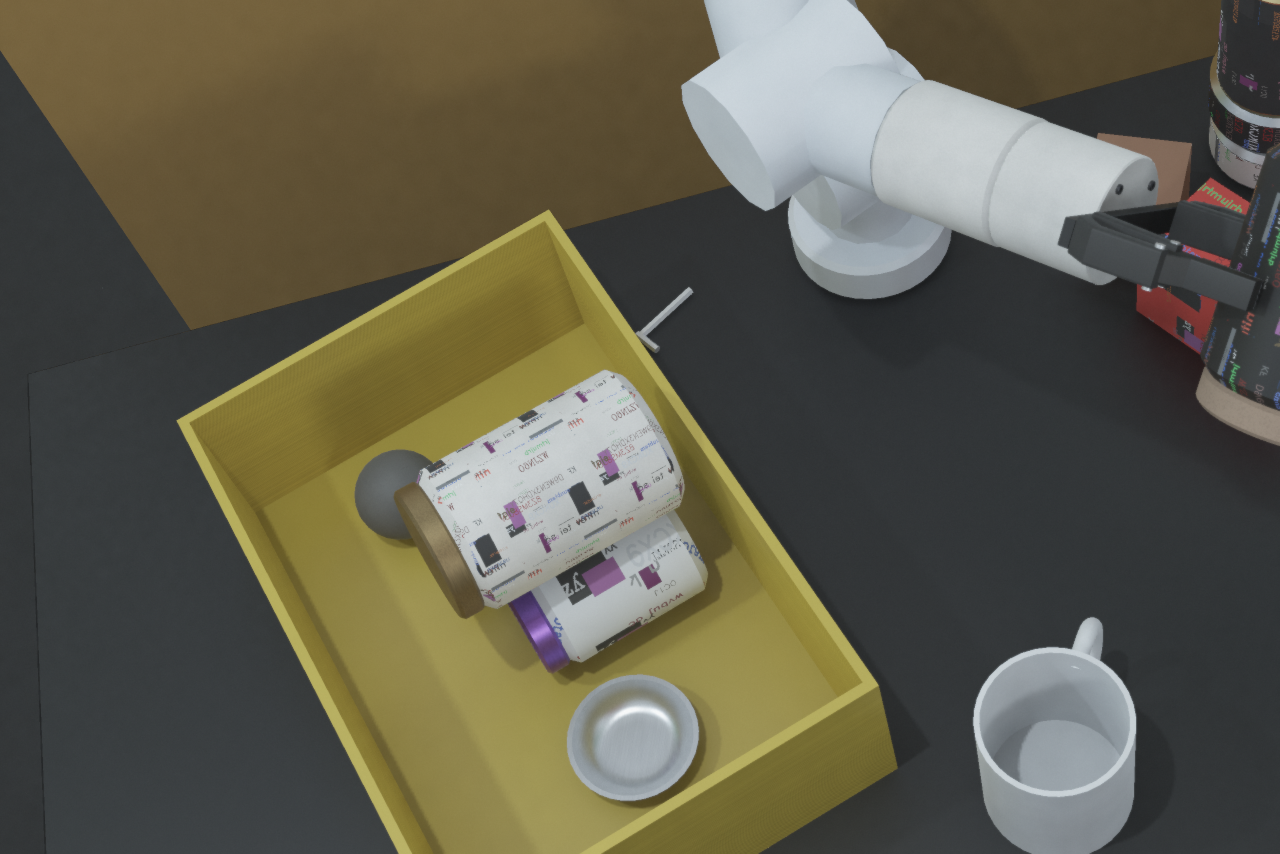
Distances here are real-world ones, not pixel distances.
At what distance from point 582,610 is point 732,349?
235 mm

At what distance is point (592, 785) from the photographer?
122.0 centimetres

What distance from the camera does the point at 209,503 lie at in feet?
4.565

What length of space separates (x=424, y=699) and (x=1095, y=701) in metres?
0.401

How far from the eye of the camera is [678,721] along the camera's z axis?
1.241m

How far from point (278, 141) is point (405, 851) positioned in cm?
83.1

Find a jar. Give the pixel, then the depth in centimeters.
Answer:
(611,593), 122.9 centimeters

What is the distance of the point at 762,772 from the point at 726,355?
1.122 feet

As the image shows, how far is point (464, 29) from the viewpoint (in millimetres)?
1709

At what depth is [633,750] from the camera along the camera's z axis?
1.241 metres

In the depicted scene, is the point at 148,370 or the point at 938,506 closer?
the point at 938,506

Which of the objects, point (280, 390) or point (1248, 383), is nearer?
point (1248, 383)

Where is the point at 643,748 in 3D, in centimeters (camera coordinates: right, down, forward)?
(0.2, 18.8, 124.0)

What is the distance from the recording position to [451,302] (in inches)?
51.90

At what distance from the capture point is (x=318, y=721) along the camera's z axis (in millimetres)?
1297

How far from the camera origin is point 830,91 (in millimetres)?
1047

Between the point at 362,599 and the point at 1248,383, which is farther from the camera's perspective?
the point at 362,599

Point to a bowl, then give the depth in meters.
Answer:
(632, 737), 1.245 meters

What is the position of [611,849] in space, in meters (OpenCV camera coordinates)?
(-0.015, 0.218, 1.096)
